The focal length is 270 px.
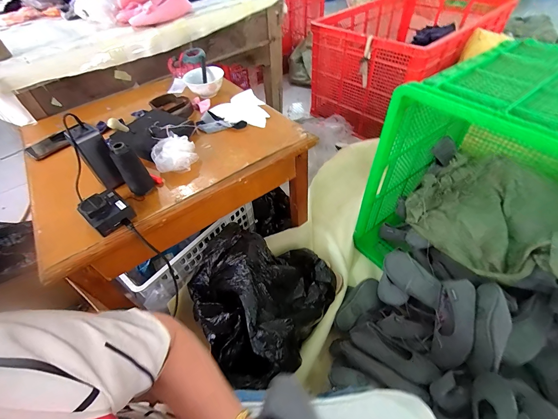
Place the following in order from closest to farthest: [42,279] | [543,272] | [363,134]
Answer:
[42,279] → [543,272] → [363,134]

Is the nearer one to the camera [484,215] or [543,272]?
[543,272]

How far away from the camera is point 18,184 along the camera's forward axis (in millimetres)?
1525

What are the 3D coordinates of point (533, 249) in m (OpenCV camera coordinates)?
(0.690, 0.109, 0.737)

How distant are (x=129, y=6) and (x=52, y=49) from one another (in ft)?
0.894

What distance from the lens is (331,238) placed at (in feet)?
3.353

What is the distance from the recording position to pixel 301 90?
2093mm

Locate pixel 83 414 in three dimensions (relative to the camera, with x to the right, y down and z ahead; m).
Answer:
(-0.141, 0.148, 0.192)

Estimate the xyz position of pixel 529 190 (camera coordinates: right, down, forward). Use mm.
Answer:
(836, -62, 909)

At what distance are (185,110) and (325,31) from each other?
1.063 m

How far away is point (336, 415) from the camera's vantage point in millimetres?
412

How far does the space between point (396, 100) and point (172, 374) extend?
2.282ft

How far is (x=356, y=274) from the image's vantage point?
105.0 centimetres

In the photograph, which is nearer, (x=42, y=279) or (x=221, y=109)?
(x=42, y=279)

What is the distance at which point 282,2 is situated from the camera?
108.0 centimetres

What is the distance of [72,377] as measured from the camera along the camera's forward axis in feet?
0.609

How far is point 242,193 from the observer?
640 millimetres

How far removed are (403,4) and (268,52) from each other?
130.1 centimetres

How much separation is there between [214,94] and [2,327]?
2.559 ft

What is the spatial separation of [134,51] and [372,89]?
107.6 cm

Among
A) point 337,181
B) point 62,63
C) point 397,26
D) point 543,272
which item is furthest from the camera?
point 397,26

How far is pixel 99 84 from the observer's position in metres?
0.897

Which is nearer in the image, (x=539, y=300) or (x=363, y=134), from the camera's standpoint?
(x=539, y=300)
